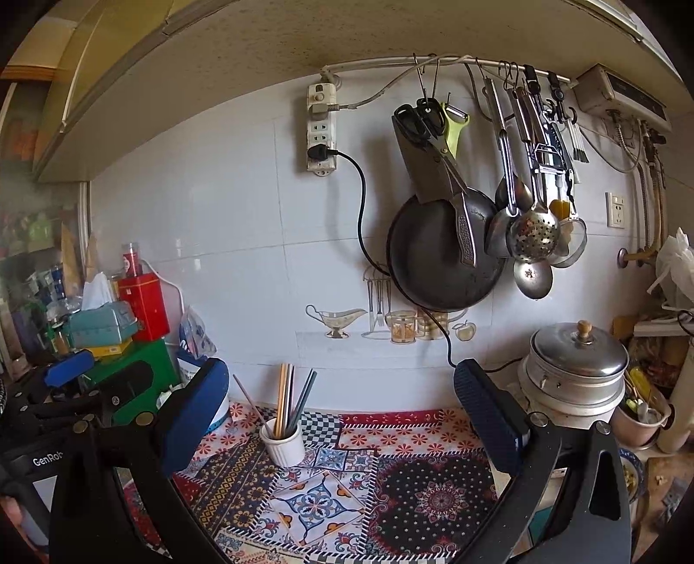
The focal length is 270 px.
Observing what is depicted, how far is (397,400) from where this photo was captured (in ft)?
1.964

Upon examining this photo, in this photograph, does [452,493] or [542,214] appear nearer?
[542,214]

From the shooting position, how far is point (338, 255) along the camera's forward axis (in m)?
0.546

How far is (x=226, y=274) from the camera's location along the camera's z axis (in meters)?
0.611

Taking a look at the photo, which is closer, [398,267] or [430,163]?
[430,163]

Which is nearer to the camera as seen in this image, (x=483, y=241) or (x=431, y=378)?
(x=483, y=241)

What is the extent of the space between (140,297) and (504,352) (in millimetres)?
940

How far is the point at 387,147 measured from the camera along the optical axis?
0.472 m

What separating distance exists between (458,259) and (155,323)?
2.559 ft

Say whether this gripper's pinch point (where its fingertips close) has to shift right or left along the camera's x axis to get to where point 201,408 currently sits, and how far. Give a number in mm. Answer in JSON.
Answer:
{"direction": "left", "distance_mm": 53}

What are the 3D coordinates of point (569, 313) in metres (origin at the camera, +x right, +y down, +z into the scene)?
(0.551, 0.065, 0.463)

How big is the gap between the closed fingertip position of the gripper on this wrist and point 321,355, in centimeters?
49.8

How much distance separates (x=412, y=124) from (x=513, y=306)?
0.423m

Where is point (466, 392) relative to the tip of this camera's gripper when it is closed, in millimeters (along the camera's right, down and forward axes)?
(53, 9, -30)

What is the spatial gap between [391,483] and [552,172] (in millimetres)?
666

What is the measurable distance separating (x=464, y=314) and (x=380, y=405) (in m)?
0.299

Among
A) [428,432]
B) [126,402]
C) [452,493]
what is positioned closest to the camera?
[126,402]

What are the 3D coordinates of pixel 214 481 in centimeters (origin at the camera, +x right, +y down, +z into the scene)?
(-27.7, 43.5, 43.0)

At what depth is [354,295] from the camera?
0.559m

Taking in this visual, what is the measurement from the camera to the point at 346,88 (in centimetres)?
45.0

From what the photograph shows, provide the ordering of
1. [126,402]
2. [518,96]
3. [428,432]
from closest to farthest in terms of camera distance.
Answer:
[126,402], [518,96], [428,432]

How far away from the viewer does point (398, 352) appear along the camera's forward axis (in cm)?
57.0

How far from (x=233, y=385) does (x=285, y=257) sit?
1.352 feet

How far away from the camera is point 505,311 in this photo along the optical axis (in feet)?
1.639

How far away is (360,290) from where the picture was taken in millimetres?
554

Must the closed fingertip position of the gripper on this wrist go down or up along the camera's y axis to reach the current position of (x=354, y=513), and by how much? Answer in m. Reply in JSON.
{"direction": "down", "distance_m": 0.387}

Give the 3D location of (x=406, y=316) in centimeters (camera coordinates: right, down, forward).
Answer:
(14.0, 6.4, 54.8)
